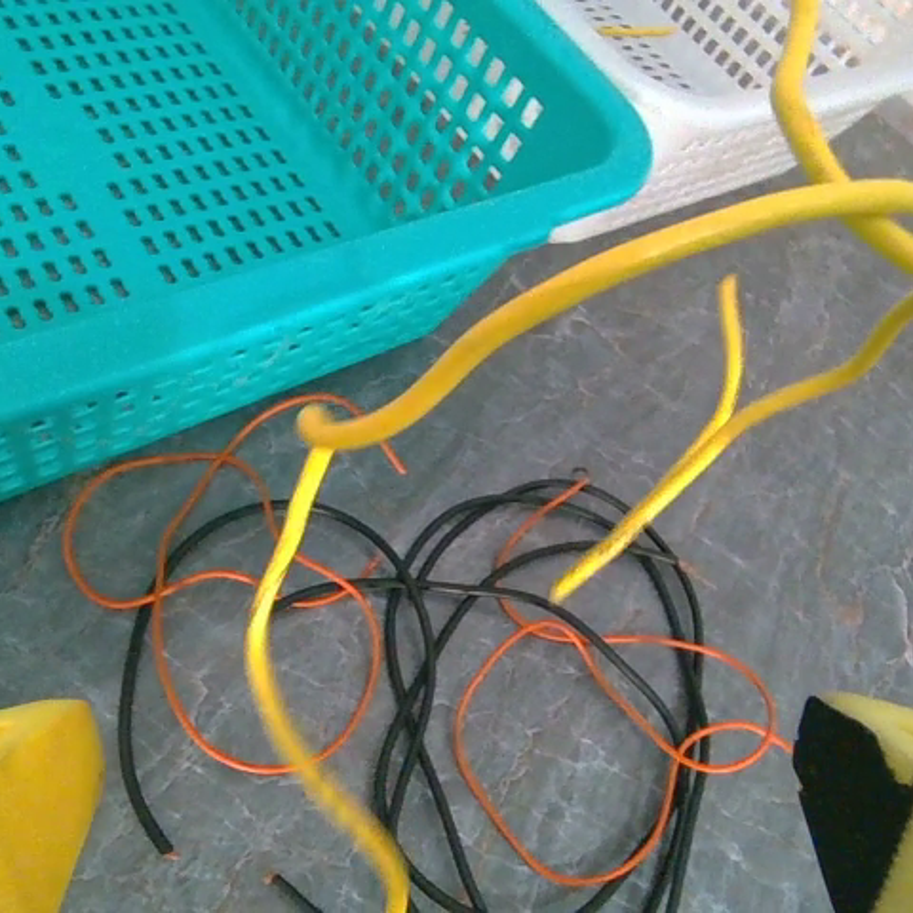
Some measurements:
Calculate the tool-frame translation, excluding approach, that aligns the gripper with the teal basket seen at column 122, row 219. 12.3cm to the left, then 3.0cm up
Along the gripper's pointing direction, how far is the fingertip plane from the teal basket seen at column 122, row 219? 22.5cm
